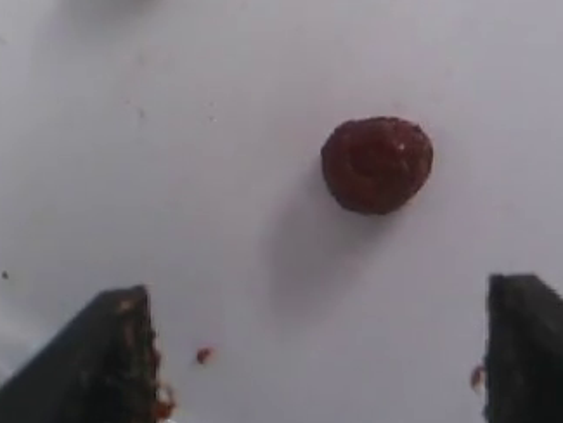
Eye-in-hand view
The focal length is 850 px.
Operator: Is the separation between the point at (553, 97) and the camera under 10 centimeters? Return a boolean.
Robot: false
Operator: Which is closer to where the photo was taken from, the point at (38, 370) or the point at (480, 245)?
Robot: the point at (38, 370)
Operator: Given the point at (108, 111) and the point at (26, 413), return the one farther from the camera.
Robot: the point at (108, 111)
Operator: What is the distance between the point at (108, 111) and the point at (409, 375), measured point to point?
Robot: 10.9 centimeters
Operator: what is distance of the point at (409, 375) to the camera
Robot: 23.3 centimeters
Operator: Tell me the distance from the camera to the point at (435, 370).
Robot: 23.2 centimeters
